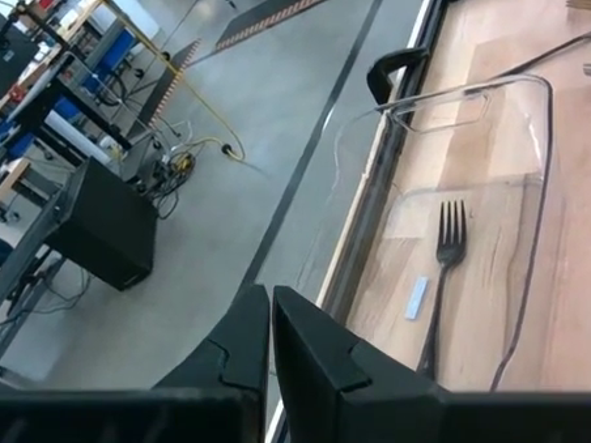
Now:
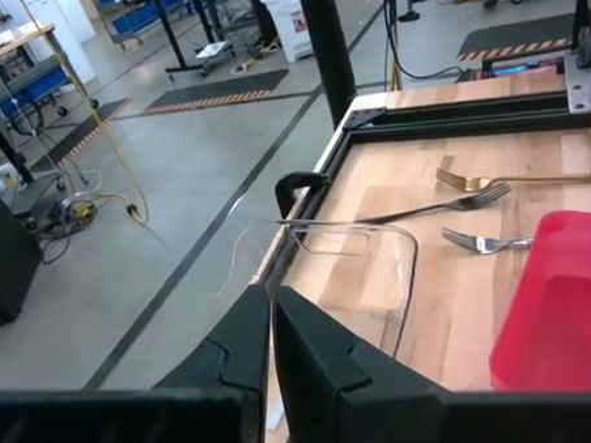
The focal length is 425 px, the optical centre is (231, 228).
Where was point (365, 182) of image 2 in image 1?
[472, 41]
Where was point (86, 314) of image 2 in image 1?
[210, 256]
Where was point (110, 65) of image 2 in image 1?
[171, 12]
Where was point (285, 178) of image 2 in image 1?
[376, 64]
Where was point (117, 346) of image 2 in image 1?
[244, 280]
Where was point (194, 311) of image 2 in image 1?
[309, 233]
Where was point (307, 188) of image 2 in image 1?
[403, 69]
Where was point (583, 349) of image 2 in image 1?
out of view
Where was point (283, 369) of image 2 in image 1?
on the gripper
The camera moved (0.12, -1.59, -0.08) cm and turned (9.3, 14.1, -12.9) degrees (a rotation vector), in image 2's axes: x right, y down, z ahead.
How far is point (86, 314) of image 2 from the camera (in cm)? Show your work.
Match in image 1: (210, 256)
Lens distortion: small
With the camera's turn undone = (210, 256) rotated by (-9.3, -14.1, 12.9) degrees = (86, 311)
Parallax in y = 311 - 314 = -3 px, too small to triangulate
Depth by eye ≈ 202.0 cm
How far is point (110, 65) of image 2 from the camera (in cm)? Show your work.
Match in image 1: (171, 12)
Lens distortion: small
With the camera's turn undone = (171, 12) rotated by (-9.3, -14.1, 12.9) degrees = (110, 65)
Parallax in x = 110 - 110 = 0 px, too small to triangulate
Depth by eye ≈ 576.2 cm
